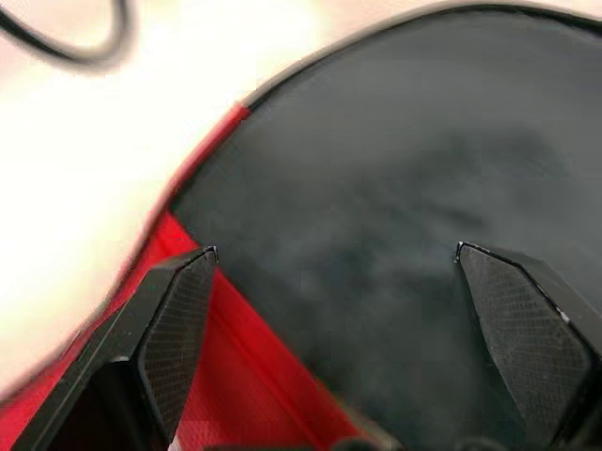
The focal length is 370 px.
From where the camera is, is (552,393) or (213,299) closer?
(552,393)

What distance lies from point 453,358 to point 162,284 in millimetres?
73

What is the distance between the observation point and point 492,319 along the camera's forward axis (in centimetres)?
8.7

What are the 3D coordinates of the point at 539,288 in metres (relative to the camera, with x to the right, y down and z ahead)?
(0.046, 0.012, 0.071)

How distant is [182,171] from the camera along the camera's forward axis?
14.2 centimetres

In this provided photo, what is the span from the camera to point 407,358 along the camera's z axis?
96 mm

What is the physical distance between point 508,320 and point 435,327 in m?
0.02

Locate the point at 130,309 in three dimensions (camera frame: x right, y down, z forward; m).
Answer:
(-0.031, 0.016, 0.069)

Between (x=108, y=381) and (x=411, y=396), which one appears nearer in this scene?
(x=108, y=381)

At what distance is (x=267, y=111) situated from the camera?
5.84 inches

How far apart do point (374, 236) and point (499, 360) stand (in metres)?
0.05

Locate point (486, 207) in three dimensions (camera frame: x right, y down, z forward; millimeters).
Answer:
(59, -5, 114)

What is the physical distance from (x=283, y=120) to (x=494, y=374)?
0.356 ft

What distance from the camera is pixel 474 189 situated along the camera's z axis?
0.383 feet

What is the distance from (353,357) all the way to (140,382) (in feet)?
0.18

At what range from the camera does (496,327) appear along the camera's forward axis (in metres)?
0.09

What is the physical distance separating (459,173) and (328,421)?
0.277 ft

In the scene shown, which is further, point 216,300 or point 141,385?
point 216,300

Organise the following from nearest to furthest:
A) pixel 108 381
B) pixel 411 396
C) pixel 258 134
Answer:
pixel 108 381, pixel 411 396, pixel 258 134

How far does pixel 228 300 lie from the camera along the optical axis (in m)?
0.11

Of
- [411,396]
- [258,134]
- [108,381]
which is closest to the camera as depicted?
[108,381]

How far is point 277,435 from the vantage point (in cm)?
8.4

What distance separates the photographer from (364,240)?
4.44 inches
